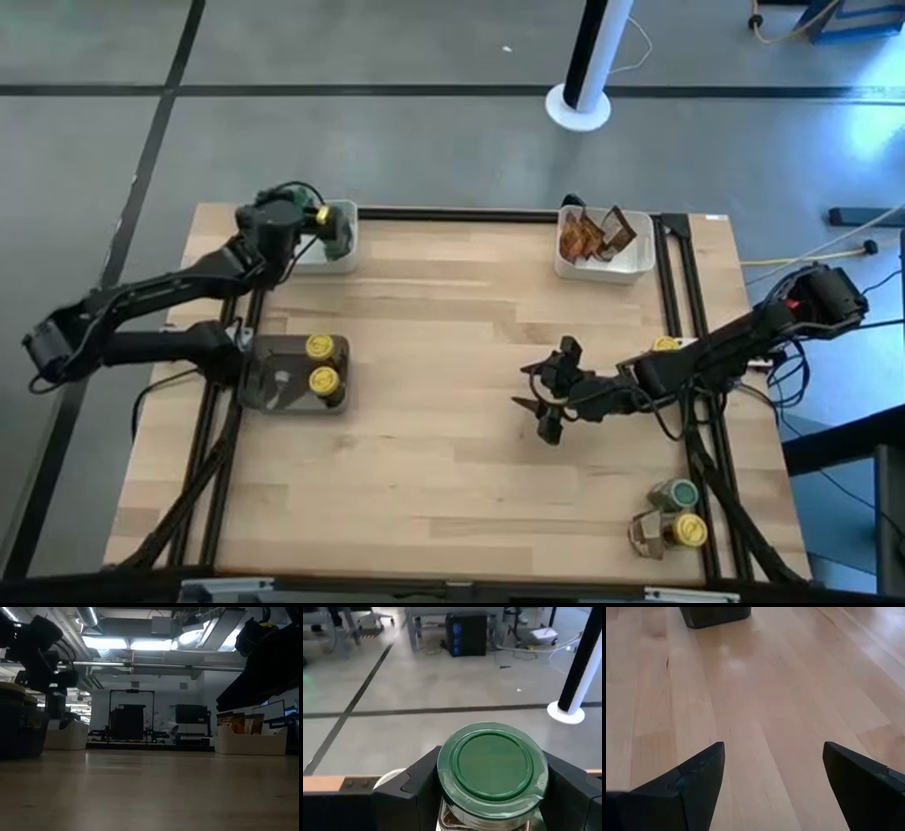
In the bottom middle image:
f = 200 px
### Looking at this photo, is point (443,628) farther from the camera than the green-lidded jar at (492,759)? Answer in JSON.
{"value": true}

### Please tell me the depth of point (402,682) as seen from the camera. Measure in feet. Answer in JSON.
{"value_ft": 7.1}

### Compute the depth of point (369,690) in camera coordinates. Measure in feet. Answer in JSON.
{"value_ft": 6.8}

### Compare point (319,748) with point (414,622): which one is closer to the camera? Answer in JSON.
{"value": "point (319,748)"}

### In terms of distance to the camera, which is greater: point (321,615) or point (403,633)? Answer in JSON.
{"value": "point (403,633)"}

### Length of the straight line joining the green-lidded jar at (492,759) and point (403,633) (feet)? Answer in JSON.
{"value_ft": 12.1}

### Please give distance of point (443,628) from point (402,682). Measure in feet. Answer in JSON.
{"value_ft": 3.7}

